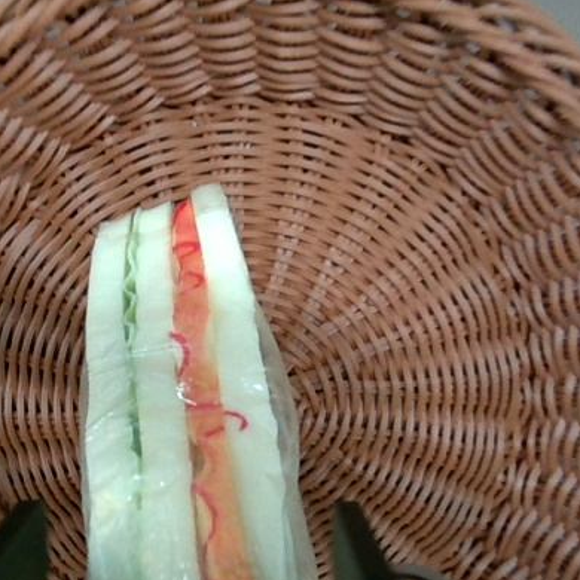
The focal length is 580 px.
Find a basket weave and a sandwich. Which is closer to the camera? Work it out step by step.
Basket weave: pixel (470, 268), depth ~ 21.5 cm
Sandwich: pixel (189, 463), depth ~ 14.0 cm
Comparison: 14.0 < 21.5
Answer: sandwich
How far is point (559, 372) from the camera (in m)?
0.210
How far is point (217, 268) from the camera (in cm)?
16.5
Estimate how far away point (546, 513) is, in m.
0.212
